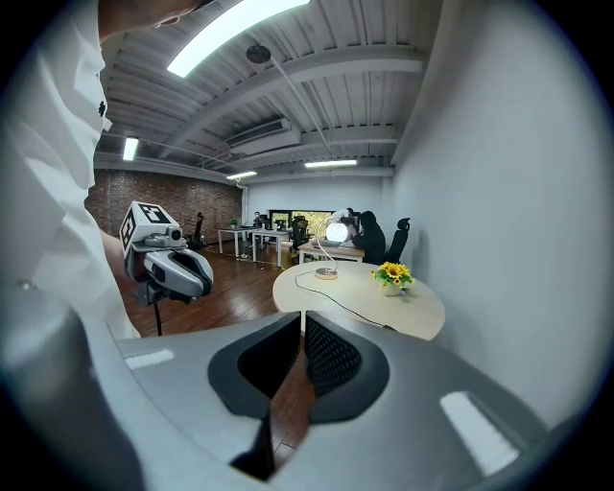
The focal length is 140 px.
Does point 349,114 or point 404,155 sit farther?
point 404,155

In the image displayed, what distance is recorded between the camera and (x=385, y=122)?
6.312ft

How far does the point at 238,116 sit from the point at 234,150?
77.8 cm

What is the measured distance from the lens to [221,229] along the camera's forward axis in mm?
3499

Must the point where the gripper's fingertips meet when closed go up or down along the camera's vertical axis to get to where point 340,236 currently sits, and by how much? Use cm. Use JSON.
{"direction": "up", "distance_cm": 8.2}

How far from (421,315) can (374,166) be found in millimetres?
3935

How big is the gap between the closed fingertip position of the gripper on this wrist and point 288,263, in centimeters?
318.5

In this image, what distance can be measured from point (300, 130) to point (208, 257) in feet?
11.919

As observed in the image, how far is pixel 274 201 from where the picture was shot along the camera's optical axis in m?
4.673

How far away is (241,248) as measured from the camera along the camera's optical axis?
401.5 centimetres

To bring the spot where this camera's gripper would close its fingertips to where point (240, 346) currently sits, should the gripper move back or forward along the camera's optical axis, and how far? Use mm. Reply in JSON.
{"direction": "back", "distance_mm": 56}

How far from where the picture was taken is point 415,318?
48.0cm

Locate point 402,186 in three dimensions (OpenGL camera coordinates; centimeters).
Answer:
(183.6, 104.9, -237.4)

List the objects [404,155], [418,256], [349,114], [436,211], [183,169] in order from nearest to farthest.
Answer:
[436,211]
[418,256]
[349,114]
[404,155]
[183,169]

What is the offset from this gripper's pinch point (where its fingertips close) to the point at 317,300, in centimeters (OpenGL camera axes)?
(5.7, -23.0, -54.8)

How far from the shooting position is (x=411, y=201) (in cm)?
192.9

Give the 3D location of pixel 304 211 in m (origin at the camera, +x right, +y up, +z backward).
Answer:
(-0.061, 0.916, -4.371)

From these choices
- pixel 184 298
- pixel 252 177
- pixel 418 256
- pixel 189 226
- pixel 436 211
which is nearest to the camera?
pixel 184 298

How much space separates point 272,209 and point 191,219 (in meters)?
2.578

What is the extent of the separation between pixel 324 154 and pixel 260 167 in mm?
2084

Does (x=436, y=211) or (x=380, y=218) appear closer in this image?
(x=436, y=211)

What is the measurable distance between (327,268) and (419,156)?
77.31 inches

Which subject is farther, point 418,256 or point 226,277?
point 226,277

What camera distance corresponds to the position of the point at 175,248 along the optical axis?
7.17 inches

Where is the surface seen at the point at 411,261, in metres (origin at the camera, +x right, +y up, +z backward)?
(1.485, -0.287, -1.782)

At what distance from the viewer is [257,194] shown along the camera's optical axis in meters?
4.869

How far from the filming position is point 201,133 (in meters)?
2.027
